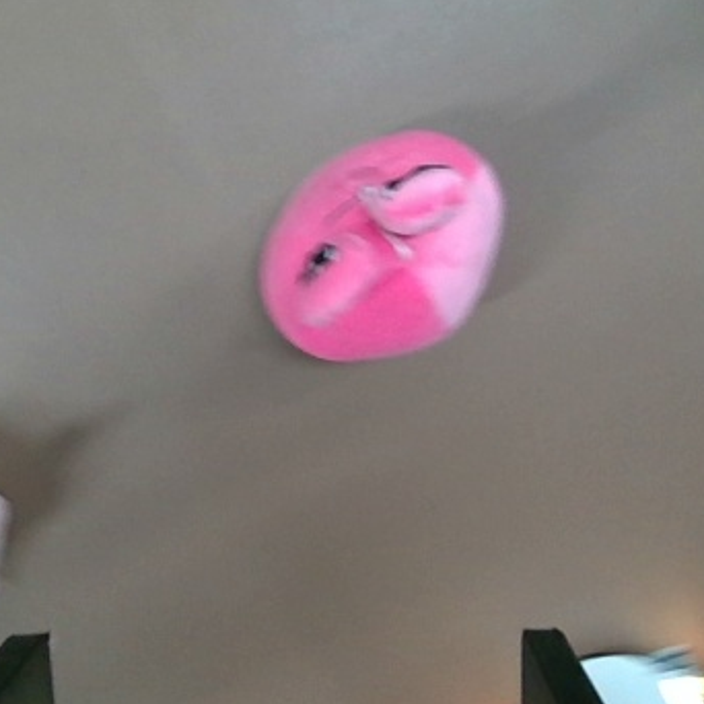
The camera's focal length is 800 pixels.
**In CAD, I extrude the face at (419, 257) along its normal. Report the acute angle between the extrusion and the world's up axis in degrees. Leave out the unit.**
20

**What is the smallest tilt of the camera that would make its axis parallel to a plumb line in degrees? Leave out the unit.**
17

